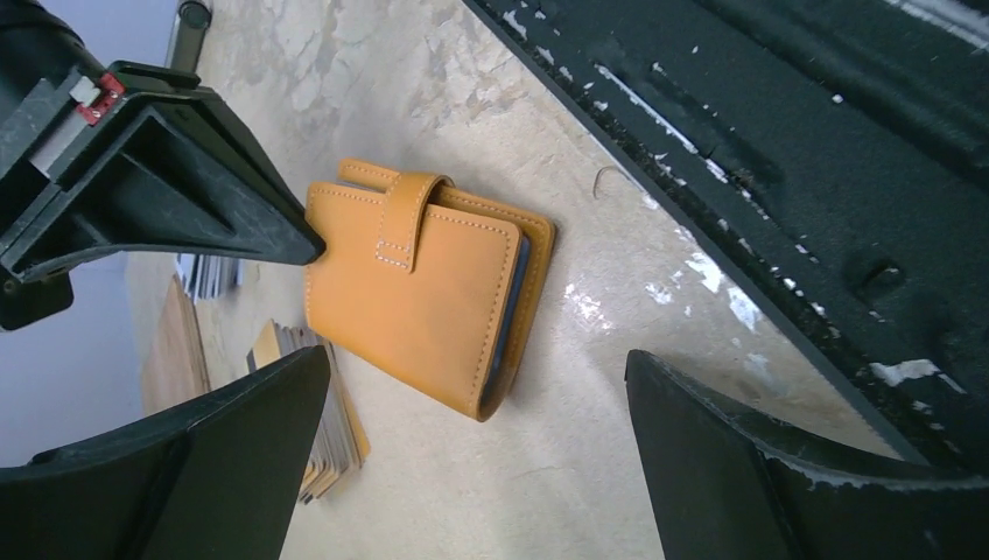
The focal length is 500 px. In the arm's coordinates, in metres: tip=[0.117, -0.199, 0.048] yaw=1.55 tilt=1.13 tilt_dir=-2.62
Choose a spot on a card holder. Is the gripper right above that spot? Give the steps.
Card holder: at (409, 277)
Going straight down, the gripper lands at: (563, 357)
Error right in the picture ≈ -0.053 m
Error up in the picture ≈ 0.029 m
Picture right, in the arm's axes = (cos(yaw), sin(yaw)) = (cos(1.55), sin(1.55)) = (0.021, 1.000)
Picture up, in the arm's axes = (-sin(yaw), cos(yaw)) = (-1.000, 0.021)
Move = error right · picture right + error up · picture up = -0.053 · (0.021, 1.000) + 0.029 · (-1.000, 0.021) = (-0.030, -0.052) m
Target = tip + move = (0.117, -0.199) + (-0.030, -0.052) = (0.087, -0.251) m
Length of the move = √((-0.030)² + (-0.052)²) = 0.060 m
Lined up (within 0.02 m)? 0.060 ≥ 0.02, so no
